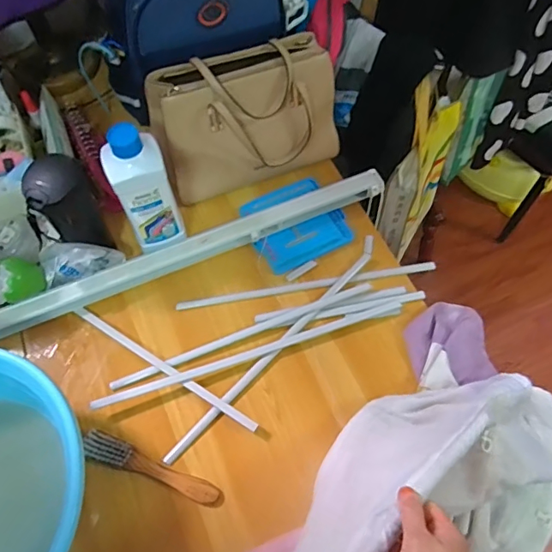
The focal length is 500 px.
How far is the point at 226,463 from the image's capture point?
2.193 feet

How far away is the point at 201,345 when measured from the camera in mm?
744

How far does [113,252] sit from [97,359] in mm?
173

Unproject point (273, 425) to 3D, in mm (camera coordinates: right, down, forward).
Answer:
(-4, 206, 687)

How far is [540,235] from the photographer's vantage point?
164.3 centimetres

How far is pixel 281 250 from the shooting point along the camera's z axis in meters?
0.816

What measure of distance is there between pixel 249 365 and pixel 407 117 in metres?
0.534

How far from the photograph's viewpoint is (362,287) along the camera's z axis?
77.5cm

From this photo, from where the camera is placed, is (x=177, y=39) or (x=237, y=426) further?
(x=177, y=39)

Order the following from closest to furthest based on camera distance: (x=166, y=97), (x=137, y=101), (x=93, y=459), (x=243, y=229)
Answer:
(x=93, y=459) → (x=166, y=97) → (x=243, y=229) → (x=137, y=101)

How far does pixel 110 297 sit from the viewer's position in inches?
30.73

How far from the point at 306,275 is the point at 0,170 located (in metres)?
0.517

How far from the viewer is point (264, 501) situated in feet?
2.145

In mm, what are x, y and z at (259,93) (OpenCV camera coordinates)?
(-25, -274, 752)

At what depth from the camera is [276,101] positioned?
77.0cm

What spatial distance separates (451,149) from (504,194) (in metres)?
0.573

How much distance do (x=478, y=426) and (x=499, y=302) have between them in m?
1.144

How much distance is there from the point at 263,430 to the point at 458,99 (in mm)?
770

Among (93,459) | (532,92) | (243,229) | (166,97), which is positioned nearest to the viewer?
(93,459)

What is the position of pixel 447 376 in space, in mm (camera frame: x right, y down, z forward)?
(237, 139, 688)

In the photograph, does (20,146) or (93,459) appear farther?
(20,146)

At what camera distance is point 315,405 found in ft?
2.297
